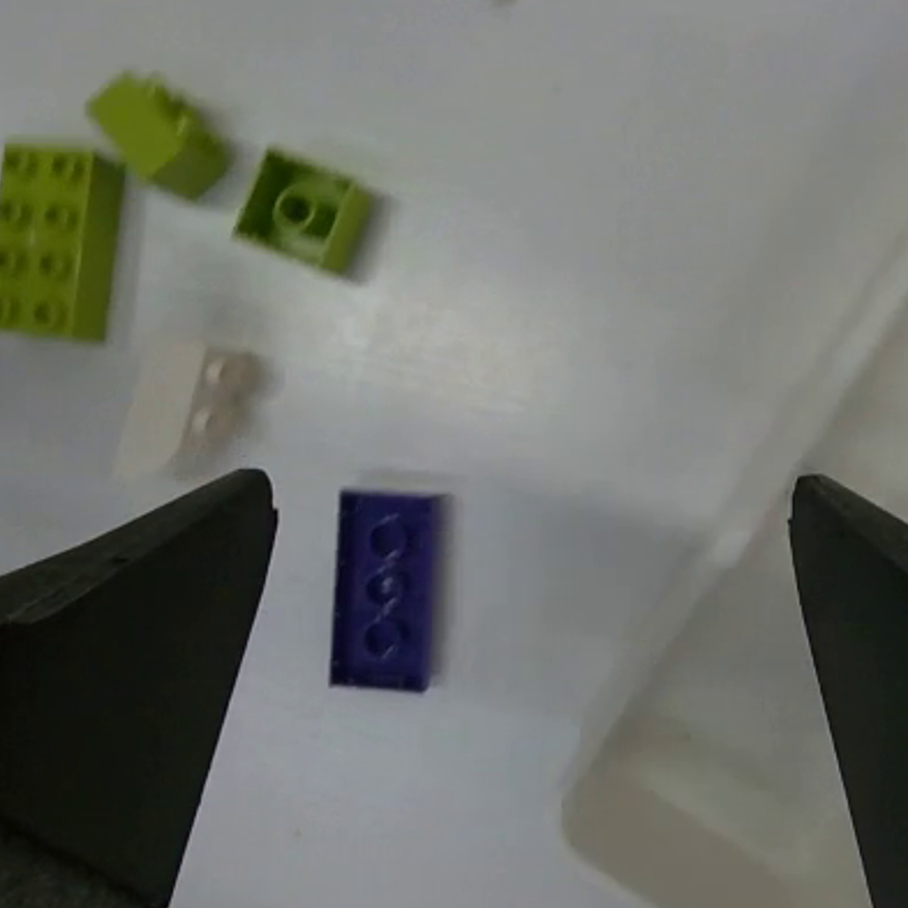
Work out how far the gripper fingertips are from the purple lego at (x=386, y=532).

6.1 inches

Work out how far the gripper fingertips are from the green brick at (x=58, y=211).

8.8 inches

